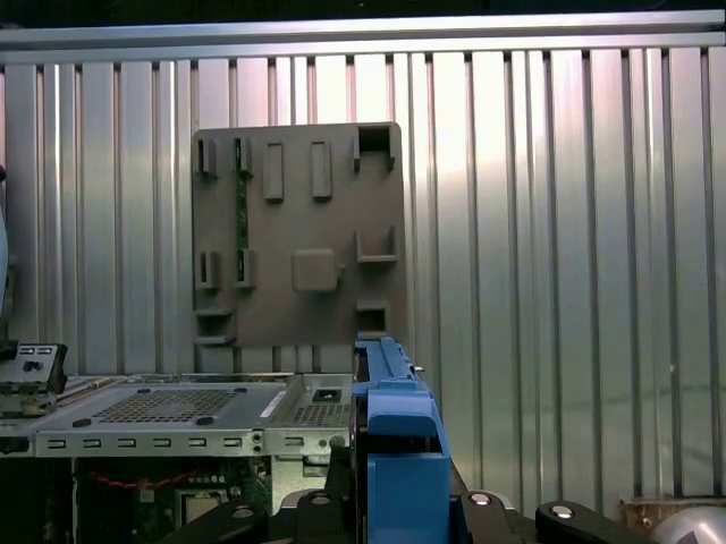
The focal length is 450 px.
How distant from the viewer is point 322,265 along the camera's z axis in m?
0.302

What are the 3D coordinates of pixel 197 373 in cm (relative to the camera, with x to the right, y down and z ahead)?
(-16.2, 9.4, 43.8)

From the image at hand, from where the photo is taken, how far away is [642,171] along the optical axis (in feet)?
1.467

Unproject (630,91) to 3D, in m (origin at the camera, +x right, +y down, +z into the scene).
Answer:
(0.270, -0.189, 0.450)

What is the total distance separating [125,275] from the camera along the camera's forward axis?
0.447 metres

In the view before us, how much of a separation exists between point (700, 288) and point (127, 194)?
0.583 m

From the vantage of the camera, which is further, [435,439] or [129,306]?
[129,306]

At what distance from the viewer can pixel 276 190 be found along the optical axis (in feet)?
1.416

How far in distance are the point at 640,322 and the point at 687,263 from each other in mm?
77

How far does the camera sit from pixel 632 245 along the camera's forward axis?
0.446 meters

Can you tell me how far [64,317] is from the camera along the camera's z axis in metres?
0.446

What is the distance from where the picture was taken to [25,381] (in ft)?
1.023

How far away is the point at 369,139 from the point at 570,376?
306 mm

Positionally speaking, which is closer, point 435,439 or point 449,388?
point 435,439

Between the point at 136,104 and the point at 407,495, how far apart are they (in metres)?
0.475

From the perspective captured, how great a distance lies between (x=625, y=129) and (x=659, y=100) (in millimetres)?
46

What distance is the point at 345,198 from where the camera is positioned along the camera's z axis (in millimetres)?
438

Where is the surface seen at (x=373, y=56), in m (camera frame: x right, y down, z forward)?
(0.010, -0.223, 0.450)

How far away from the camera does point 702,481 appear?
44.2 cm

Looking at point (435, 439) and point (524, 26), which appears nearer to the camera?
point (435, 439)

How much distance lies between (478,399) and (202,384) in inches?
10.28
